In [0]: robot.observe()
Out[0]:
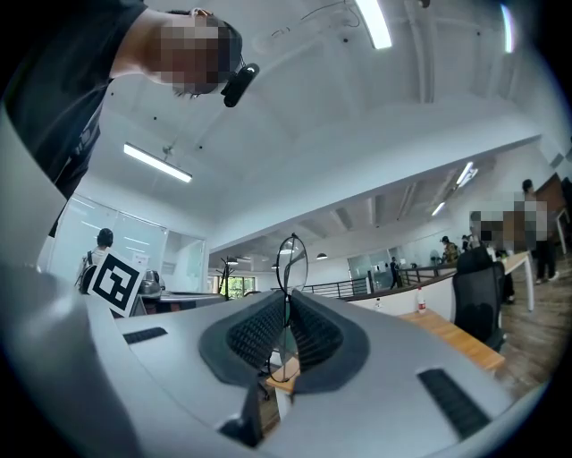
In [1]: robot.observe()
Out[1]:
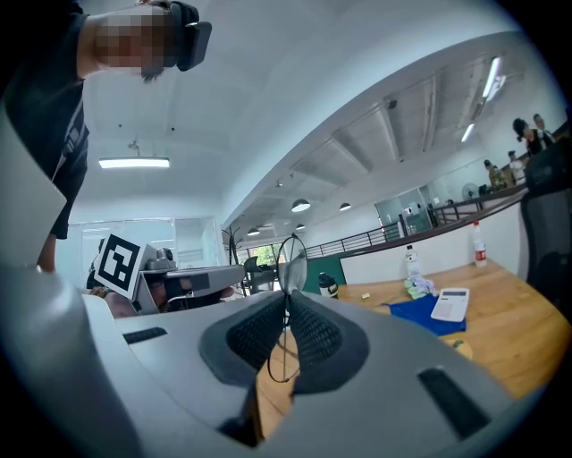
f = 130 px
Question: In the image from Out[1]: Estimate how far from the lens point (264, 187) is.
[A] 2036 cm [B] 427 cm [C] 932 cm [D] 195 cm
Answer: D

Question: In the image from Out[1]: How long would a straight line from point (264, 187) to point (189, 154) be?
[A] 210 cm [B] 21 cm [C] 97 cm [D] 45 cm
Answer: A

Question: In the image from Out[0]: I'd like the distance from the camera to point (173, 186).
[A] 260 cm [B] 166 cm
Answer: A

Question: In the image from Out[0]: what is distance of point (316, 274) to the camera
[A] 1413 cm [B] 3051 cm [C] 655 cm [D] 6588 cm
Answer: C

